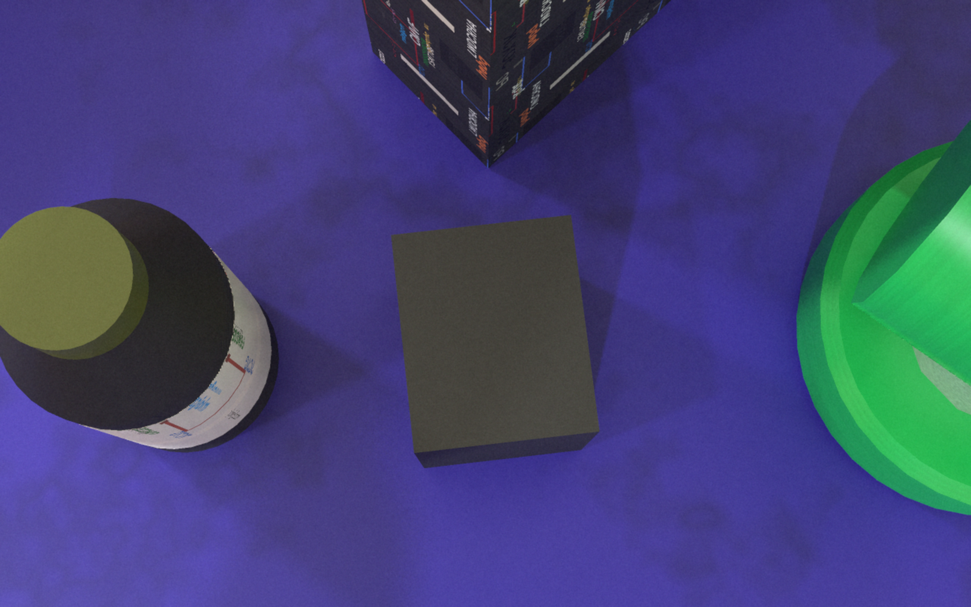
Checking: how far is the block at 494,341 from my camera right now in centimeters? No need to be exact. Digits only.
32
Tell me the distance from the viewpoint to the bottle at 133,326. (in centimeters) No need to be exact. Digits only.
28
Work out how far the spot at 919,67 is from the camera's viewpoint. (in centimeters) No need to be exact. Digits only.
40
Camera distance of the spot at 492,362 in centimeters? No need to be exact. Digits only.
32
